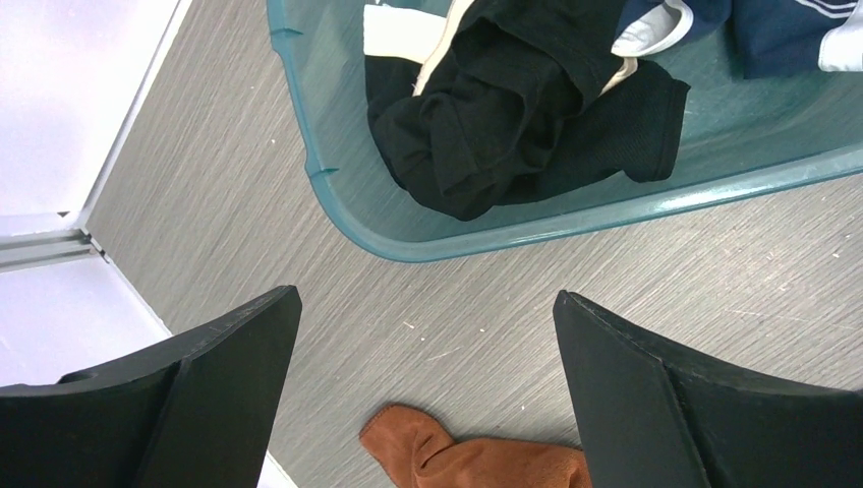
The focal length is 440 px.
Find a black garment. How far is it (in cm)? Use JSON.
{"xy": [471, 137], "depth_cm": 23.8}
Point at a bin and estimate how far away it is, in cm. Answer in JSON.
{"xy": [771, 129], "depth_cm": 27.1}
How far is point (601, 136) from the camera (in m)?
0.25
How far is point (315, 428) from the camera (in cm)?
45.5
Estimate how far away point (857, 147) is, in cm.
19.7
